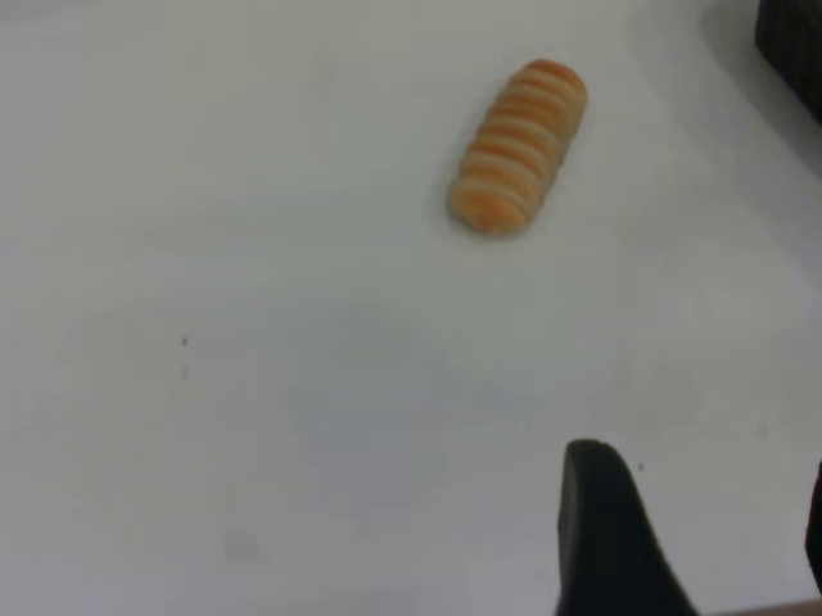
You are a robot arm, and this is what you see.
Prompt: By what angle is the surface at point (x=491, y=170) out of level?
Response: 17°.

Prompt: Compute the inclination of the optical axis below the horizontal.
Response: 63°.

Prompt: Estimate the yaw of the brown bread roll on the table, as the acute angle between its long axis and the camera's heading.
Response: 21°.

